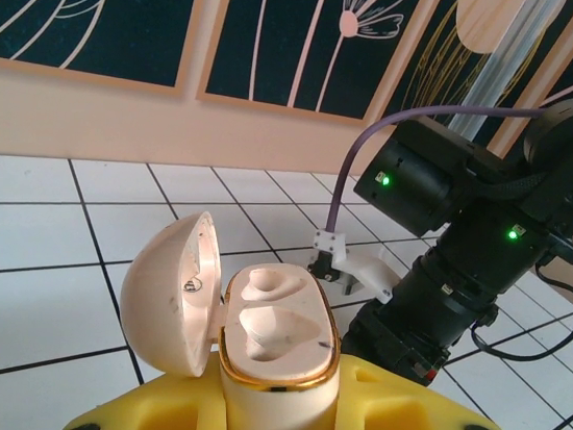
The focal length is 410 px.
For this image, is the point at (533, 333) less than 50 inches away from the camera?
1. Yes
2. No
1.
Tell me the distance from the camera to the point at (129, 73).
1. 10.5 inches
2. 35.5 inches
3. 19.3 inches
4. 65.2 inches
3.
Work out how far the point at (170, 364) is from the camera's viewpoint.
1. 4.5 inches
2. 2.8 inches
3. 1.1 inches
4. 1.7 inches
2.
